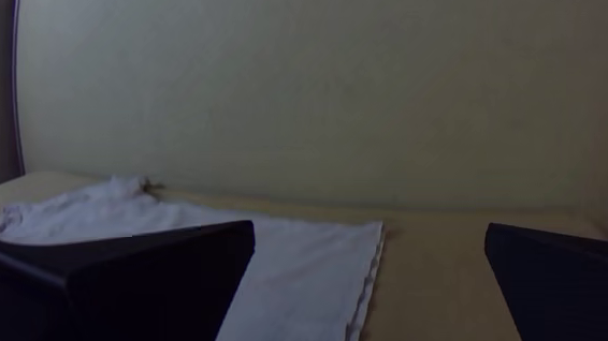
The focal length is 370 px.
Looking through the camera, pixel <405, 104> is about 53 cm away.
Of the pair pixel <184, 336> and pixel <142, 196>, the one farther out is pixel <142, 196>.
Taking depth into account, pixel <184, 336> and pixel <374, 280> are 32 cm apart.
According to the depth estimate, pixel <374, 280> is 37 cm from the camera.
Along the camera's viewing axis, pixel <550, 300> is 7 cm out.
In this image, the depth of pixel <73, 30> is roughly 71 cm.
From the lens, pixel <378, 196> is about 58 cm away.
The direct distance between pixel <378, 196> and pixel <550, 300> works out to 52 cm.
